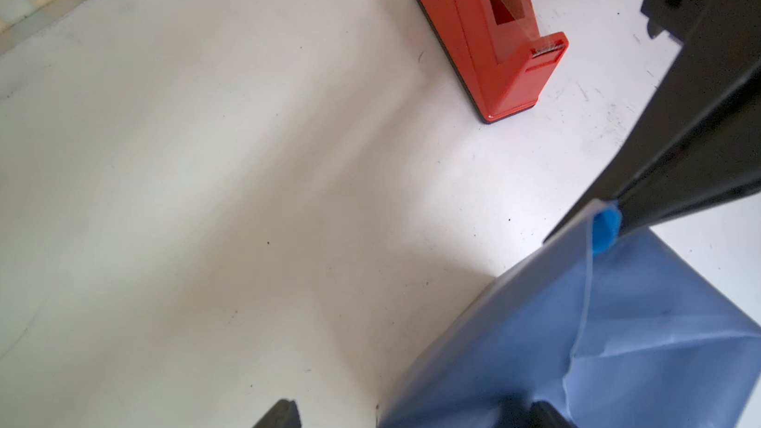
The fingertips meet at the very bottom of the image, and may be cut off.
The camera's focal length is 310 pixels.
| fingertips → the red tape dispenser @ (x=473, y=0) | 27.6 cm. |
